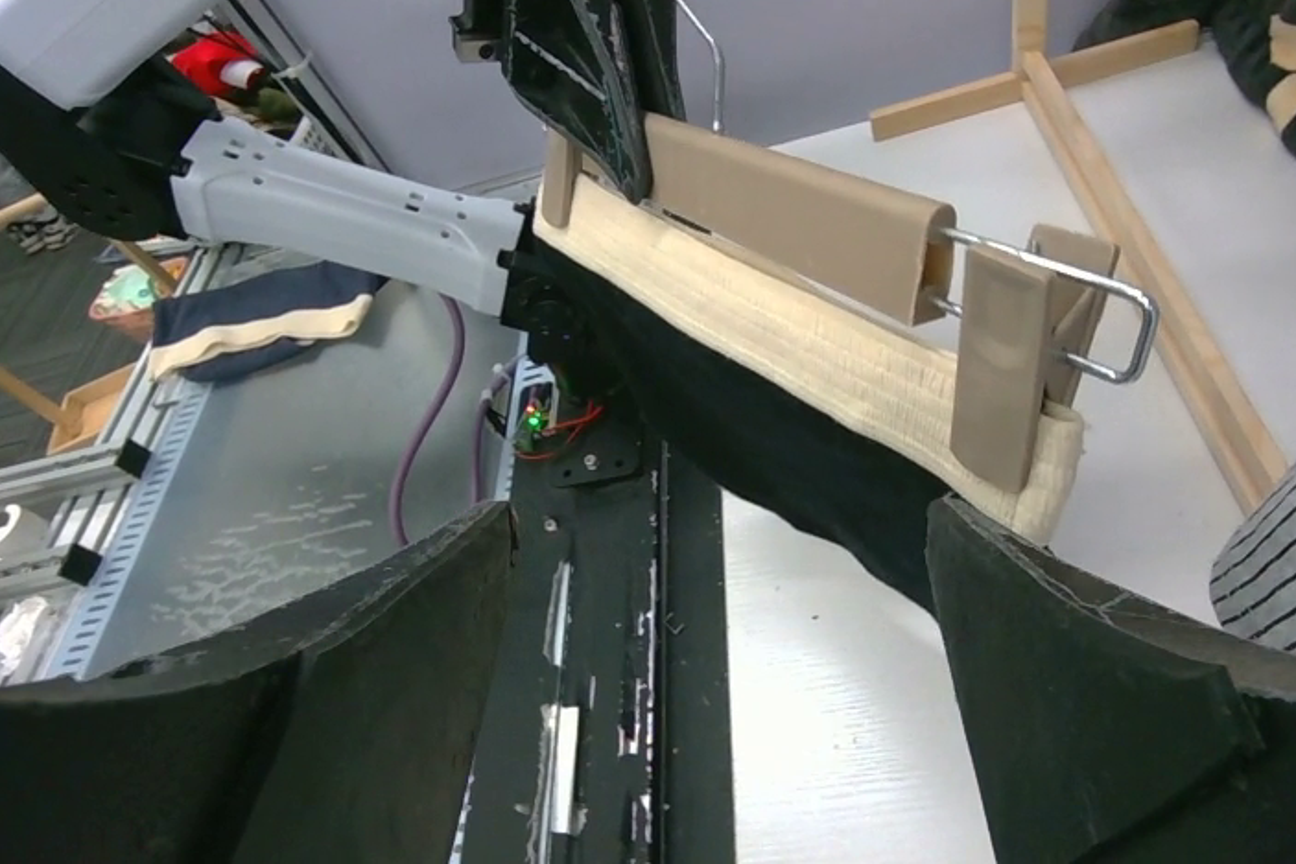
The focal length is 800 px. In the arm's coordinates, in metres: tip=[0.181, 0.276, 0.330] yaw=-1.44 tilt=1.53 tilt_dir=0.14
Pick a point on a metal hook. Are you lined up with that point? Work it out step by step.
Metal hook: at (1095, 282)
Where the gripper would land if it went straight down: (883, 825)
Offset right in the image ≈ 0.075 m
Offset up in the image ≈ 0.036 m
Image right, in the arm's axes = (cos(yaw), sin(yaw)) = (cos(-1.44), sin(-1.44)) = (0.130, -0.991)
Image up, in the arm's axes = (-sin(yaw), cos(yaw)) = (0.991, 0.130)
Move = offset right · image right + offset up · image up = 0.075 · (0.130, -0.991) + 0.036 · (0.991, 0.130) = (0.045, -0.070) m
Goal = tip + move = (0.181, 0.276) + (0.045, -0.070) = (0.226, 0.206) m
Distance to move = √(0.045² + (-0.070)²) = 0.083 m
Lined up (within 0.02 m)? 0.083 ≥ 0.02, so no
